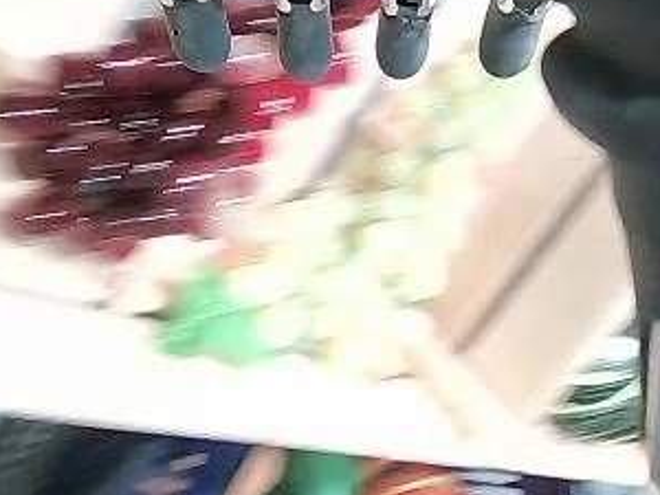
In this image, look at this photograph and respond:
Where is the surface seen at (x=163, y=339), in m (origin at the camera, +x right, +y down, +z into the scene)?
(-0.072, 0.040, 0.305)

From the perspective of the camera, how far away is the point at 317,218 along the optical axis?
14.60 inches

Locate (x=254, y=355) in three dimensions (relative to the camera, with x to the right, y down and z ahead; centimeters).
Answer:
(-3.6, 5.2, 33.4)

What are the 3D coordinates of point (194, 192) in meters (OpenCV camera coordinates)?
(-0.057, -0.023, 0.293)

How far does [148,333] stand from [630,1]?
27.8 centimetres

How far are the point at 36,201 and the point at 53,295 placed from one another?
40 millimetres

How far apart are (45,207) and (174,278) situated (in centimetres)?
6.4

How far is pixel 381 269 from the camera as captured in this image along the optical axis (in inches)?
15.22

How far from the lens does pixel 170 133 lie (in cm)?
28.7

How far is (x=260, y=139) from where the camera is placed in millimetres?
293

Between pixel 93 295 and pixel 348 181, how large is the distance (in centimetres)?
15.2

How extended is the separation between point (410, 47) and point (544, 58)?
11.0cm

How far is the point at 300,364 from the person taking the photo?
1.160 feet

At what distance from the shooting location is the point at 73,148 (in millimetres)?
287

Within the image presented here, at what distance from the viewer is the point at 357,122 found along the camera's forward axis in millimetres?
380

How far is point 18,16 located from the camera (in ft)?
0.983

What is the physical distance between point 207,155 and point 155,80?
3.7 centimetres

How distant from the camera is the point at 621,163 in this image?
60 millimetres
